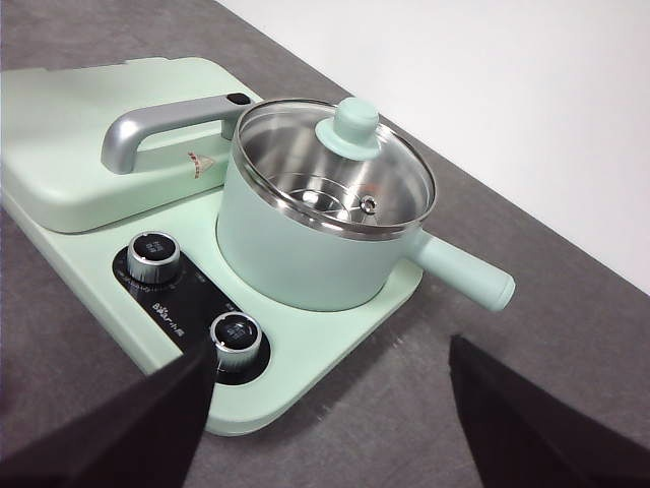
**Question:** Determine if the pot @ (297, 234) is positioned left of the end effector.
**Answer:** yes

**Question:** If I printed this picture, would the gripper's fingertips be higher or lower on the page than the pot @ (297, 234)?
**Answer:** lower

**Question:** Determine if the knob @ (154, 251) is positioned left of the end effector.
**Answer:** yes

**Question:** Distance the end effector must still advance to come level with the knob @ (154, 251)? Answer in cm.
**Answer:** 18.6

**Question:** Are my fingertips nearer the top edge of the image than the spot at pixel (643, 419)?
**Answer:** yes

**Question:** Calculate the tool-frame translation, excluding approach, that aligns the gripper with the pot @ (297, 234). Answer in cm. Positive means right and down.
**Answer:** [-2.4, 3.1]

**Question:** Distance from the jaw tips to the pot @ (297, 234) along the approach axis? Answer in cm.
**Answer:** 17.7

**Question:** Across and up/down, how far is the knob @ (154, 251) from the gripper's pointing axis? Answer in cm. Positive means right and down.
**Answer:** [-12.2, 4.7]

